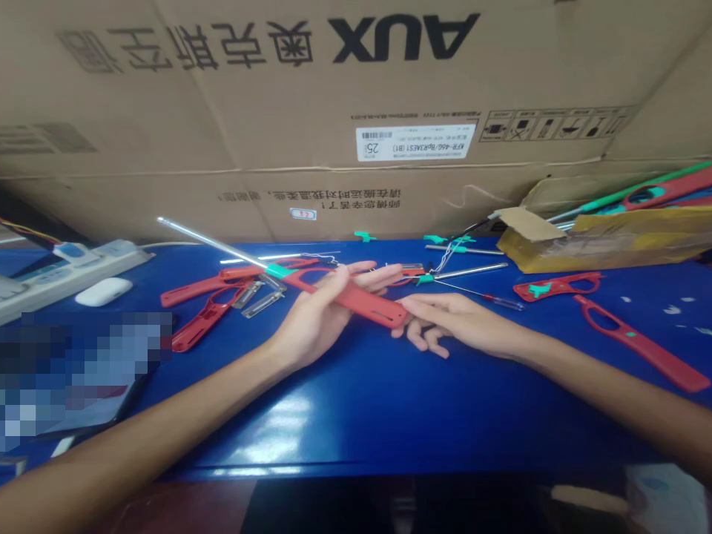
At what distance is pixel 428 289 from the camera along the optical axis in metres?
0.349

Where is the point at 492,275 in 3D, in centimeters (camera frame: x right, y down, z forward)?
(21.4, 1.7, 36.5)

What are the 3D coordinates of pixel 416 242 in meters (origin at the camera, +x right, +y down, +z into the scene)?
(0.117, -0.061, 0.454)

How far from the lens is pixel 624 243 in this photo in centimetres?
31.2

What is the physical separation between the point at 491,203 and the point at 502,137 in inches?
5.04

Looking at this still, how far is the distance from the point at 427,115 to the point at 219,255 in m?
0.453

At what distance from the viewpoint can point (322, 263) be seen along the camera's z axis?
16.20 inches

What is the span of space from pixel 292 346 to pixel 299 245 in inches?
11.27

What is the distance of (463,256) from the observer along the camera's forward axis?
403mm

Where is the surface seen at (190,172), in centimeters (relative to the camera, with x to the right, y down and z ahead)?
(-23.5, -17.8, 35.0)

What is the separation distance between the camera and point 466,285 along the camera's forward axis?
34.9 centimetres

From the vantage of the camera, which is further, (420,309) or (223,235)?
(223,235)

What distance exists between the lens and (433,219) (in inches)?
16.43

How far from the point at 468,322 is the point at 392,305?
0.077 meters

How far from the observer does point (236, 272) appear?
0.383 meters

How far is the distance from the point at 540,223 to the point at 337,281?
30.4cm

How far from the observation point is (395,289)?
351 millimetres

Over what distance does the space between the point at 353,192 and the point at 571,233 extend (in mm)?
308

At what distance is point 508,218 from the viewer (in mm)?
336

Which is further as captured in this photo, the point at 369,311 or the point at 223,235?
the point at 223,235
